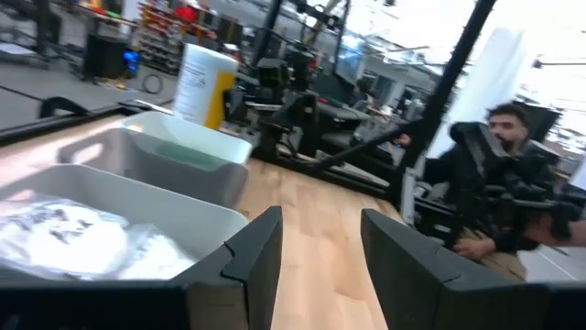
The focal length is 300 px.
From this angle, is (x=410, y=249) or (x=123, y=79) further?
(x=123, y=79)

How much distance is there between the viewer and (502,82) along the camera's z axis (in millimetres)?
3392

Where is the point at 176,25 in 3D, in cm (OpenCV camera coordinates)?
(-155.3, -185.7, 383.3)

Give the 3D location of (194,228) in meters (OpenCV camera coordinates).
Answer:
(-0.109, 0.066, 0.321)

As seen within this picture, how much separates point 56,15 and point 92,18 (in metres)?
0.409

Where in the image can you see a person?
(508, 128)

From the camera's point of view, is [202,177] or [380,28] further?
[380,28]

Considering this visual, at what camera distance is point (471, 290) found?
5.1cm

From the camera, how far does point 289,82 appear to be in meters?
0.559

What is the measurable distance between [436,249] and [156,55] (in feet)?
15.168

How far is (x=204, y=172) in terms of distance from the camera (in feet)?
1.464

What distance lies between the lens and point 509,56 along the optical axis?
332.0 cm

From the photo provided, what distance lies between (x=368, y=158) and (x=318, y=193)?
1.056ft

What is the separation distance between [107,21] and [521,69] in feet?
16.711

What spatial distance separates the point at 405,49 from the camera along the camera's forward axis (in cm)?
377.0

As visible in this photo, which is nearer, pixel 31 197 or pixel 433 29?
pixel 31 197

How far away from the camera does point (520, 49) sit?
10.763ft

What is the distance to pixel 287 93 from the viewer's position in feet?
1.869
